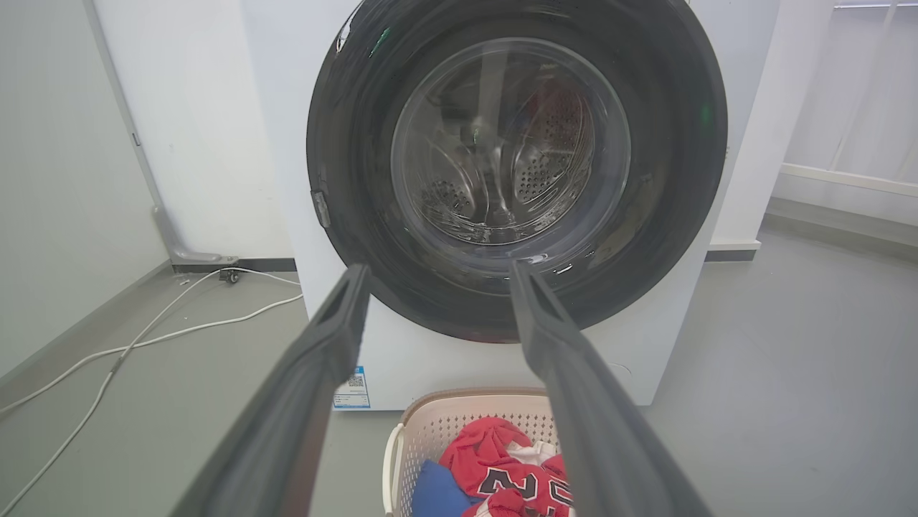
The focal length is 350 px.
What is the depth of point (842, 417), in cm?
63.7
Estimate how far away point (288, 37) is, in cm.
39.0
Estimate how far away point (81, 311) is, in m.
0.847
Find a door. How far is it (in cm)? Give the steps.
Pixel: (681, 143)
Edges: (308, 171), (721, 171)
Apparent size = 721 − 308 = 413 px
Real size ≈ 48.7 cm
Distance = focal length × real size / apparent size = 350 × 48.7 / 413 = 41.3 cm
